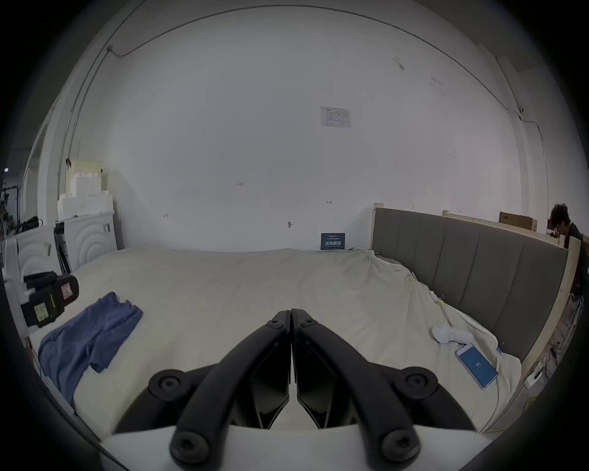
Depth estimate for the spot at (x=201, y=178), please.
109.0 cm
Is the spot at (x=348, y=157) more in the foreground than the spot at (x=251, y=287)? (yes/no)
no
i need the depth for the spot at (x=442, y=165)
113.7 cm
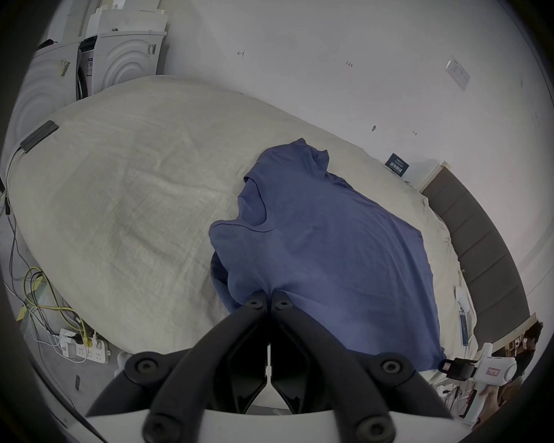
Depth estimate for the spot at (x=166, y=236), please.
22.3 cm
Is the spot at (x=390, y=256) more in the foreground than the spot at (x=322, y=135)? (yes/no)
yes
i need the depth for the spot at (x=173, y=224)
23.8 cm
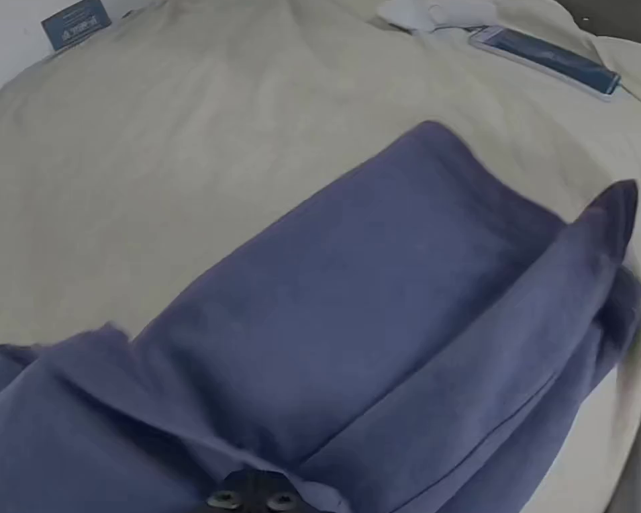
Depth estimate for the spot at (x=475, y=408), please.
11.8 cm
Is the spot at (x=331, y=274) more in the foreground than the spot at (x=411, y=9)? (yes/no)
yes
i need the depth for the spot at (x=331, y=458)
11.4 cm
